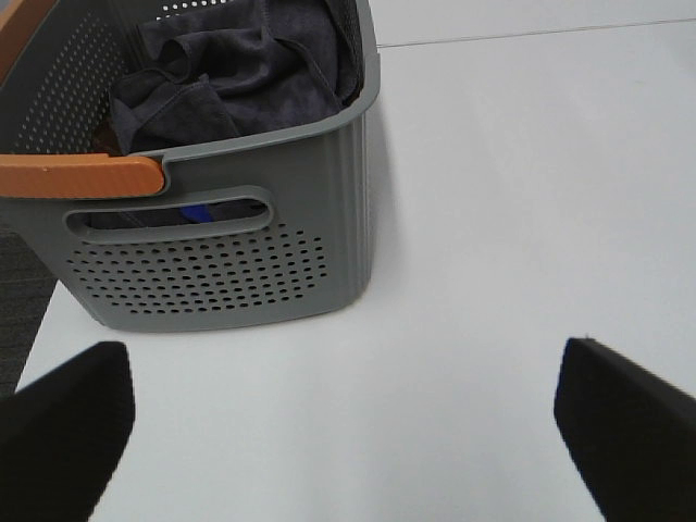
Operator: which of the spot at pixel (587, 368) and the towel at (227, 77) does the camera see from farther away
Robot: The towel at (227, 77)
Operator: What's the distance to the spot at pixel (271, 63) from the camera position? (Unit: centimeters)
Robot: 51 cm
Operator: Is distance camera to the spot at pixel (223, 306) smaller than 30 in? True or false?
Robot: True
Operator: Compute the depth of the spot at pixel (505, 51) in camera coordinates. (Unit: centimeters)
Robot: 67 cm
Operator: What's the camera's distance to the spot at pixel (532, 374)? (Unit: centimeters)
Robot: 38 cm
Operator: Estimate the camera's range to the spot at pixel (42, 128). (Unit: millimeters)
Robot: 421 mm
